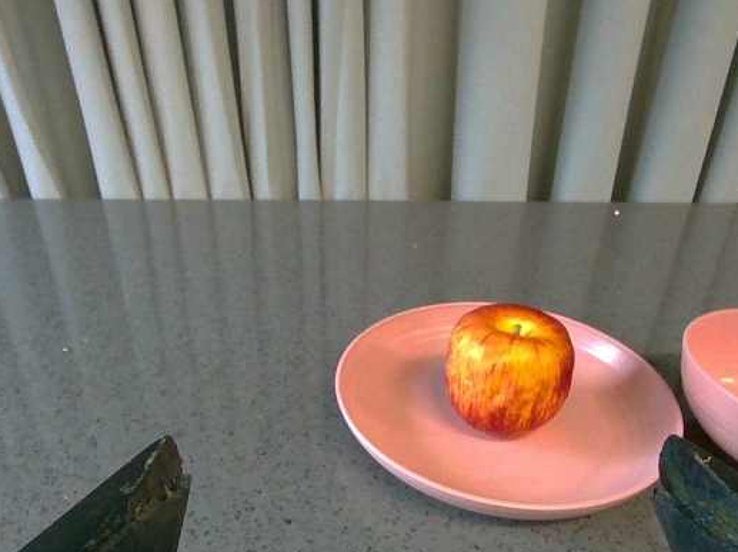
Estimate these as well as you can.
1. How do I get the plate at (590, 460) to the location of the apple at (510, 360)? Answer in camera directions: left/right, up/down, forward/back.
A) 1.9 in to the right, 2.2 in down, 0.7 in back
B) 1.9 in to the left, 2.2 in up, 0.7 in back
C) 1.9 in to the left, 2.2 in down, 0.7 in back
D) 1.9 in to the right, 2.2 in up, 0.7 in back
B)
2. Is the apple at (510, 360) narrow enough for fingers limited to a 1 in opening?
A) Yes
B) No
B)
